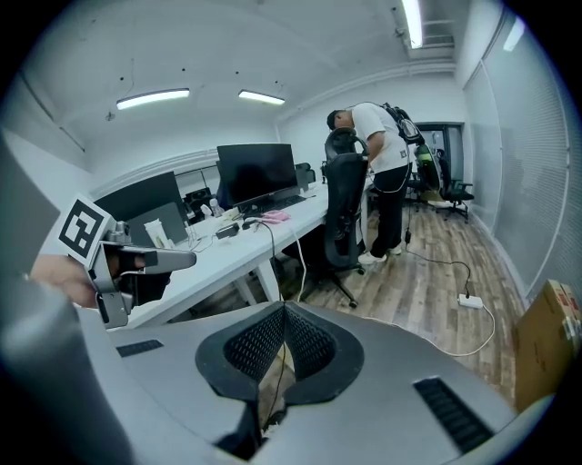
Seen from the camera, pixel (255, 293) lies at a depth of 1.27m.
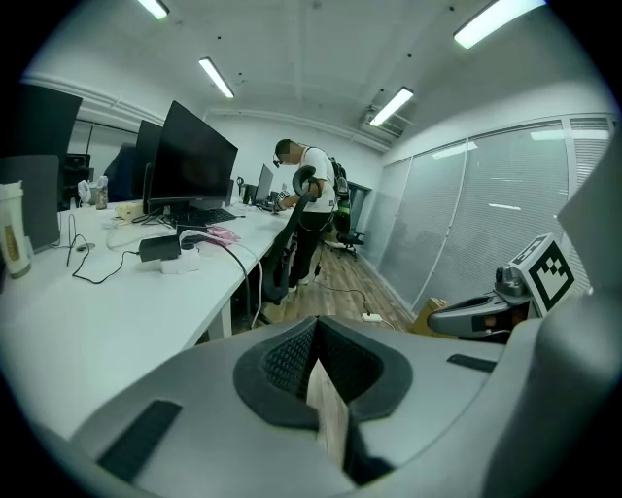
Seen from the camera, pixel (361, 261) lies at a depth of 3.29m.
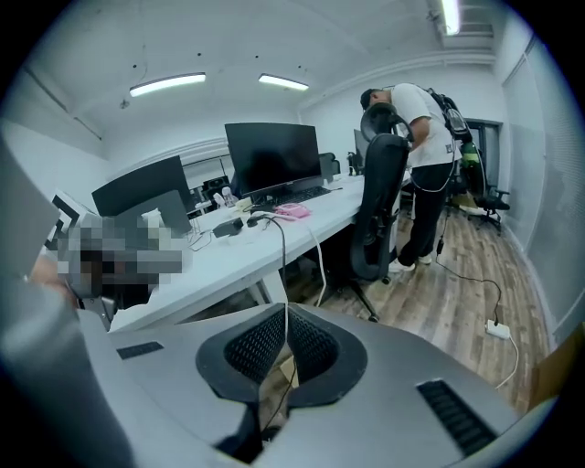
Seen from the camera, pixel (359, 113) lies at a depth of 2.35m.
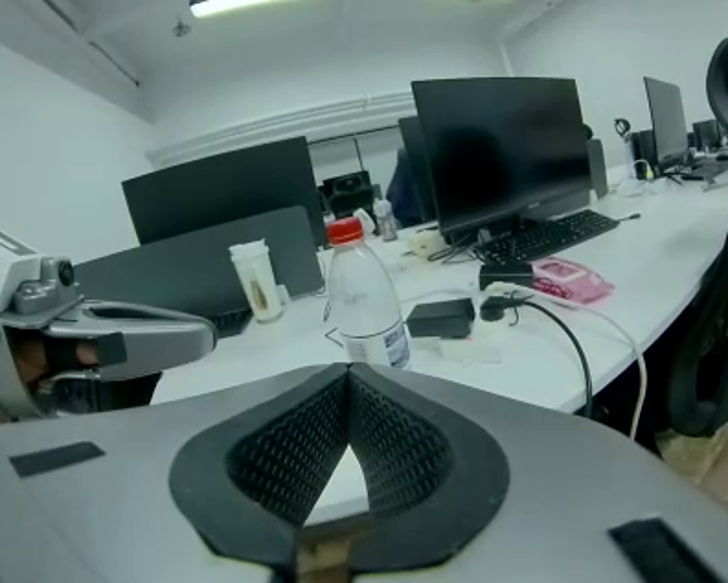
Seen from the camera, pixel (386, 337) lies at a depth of 0.26m.
